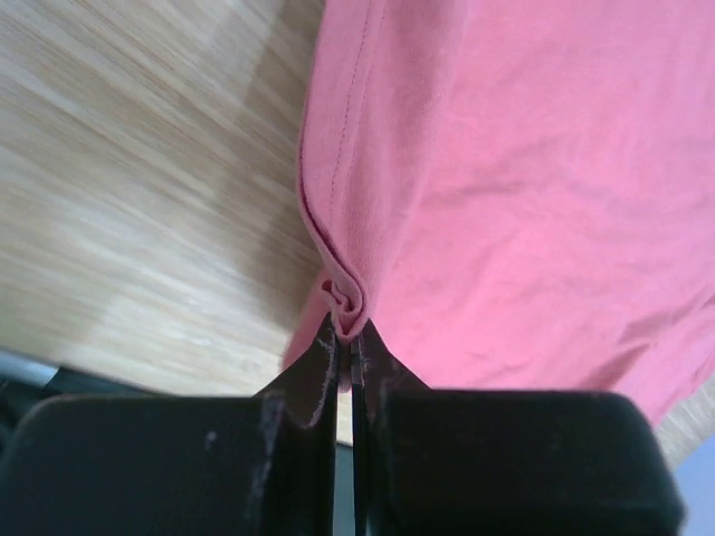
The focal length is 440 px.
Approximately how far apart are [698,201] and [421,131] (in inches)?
9.97

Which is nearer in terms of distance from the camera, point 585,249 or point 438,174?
point 438,174

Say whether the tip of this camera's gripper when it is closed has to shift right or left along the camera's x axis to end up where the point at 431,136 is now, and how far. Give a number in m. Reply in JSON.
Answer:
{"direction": "right", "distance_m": 0.037}

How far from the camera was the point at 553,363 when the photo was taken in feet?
1.136

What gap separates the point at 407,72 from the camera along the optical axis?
186 millimetres

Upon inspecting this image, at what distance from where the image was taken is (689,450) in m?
0.647

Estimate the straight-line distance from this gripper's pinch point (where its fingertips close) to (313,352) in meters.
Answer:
0.044

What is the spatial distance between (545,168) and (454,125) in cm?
7.0

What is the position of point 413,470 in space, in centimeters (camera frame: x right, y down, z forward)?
(0.4, 1.5, 3.3)

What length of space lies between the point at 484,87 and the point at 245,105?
0.111m

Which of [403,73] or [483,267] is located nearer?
[403,73]

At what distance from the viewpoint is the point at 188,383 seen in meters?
0.224

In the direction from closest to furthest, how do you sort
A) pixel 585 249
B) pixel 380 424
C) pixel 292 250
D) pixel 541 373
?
pixel 380 424, pixel 292 250, pixel 585 249, pixel 541 373

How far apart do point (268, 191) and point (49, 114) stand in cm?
8.1

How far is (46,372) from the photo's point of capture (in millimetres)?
190

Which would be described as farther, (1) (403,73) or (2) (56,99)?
(1) (403,73)

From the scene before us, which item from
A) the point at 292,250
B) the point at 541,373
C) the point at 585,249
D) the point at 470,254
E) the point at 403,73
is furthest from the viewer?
the point at 541,373

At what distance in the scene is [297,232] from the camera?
0.678 ft

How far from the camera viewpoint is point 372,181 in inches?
7.82

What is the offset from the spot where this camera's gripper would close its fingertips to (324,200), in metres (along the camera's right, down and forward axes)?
(-0.011, -0.049, 0.042)

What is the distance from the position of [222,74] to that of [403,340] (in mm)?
171

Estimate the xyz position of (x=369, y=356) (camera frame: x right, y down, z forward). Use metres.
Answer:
(0.002, 0.020, 0.103)

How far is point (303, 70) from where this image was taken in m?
0.172

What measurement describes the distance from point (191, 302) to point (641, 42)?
26.5 cm

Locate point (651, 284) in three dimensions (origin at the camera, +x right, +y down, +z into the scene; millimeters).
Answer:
(235, 11, 348)

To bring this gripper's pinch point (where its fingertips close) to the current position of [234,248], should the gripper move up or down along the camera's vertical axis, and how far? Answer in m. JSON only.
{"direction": "up", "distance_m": 0.028}

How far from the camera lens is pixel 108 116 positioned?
0.153 metres
